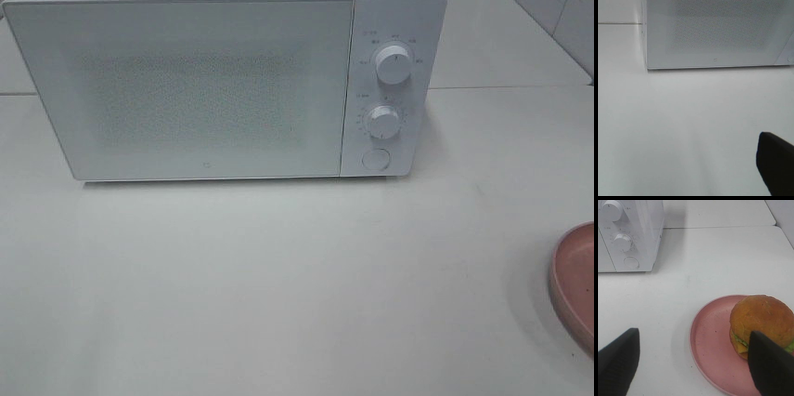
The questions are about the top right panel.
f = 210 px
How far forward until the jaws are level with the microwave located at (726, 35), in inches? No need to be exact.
That'd be 15 inches.
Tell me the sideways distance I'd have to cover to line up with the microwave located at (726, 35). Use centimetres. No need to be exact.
Maybe 12 centimetres right.
